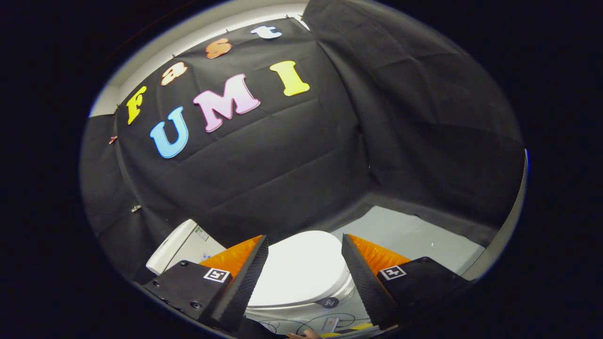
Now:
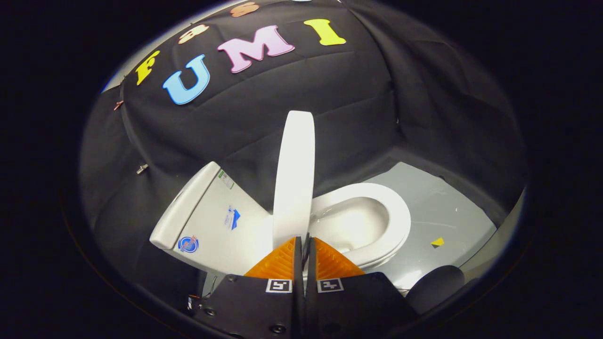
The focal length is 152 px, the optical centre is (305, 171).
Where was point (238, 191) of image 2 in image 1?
[212, 242]
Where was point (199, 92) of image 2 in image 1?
[181, 149]
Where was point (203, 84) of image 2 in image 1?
[183, 140]
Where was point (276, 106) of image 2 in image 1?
[247, 167]
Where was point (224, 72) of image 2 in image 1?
[200, 129]
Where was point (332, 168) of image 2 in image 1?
[308, 220]
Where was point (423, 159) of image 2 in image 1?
[399, 200]
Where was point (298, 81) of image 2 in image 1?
[264, 140]
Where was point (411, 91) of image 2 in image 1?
[379, 133]
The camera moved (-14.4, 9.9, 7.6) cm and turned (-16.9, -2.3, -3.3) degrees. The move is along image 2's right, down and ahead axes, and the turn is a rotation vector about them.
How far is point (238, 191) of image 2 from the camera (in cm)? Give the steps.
In image 1: (212, 242)
Lens distortion: too large to triangulate
Estimated depth ~ 54.1 cm
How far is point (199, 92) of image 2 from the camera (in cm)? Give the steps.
In image 1: (181, 149)
Lens distortion: too large to triangulate
Estimated depth ~ 55.4 cm
